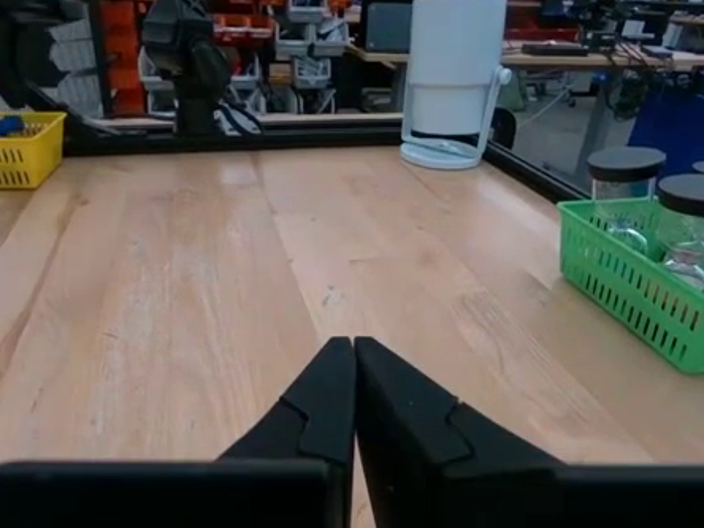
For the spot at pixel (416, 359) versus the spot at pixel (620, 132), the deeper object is the spot at pixel (620, 132).
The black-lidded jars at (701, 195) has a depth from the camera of 31 cm.
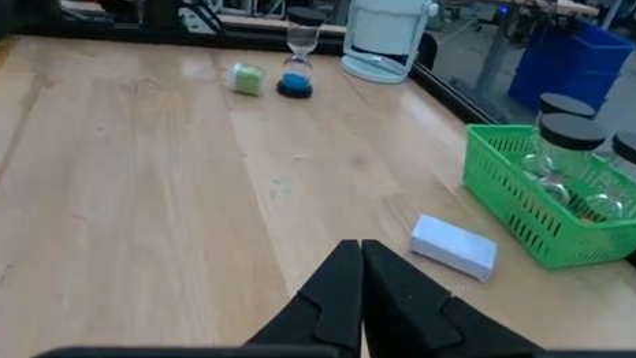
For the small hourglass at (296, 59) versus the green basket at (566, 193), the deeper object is the small hourglass.
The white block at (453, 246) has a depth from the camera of 33 cm.
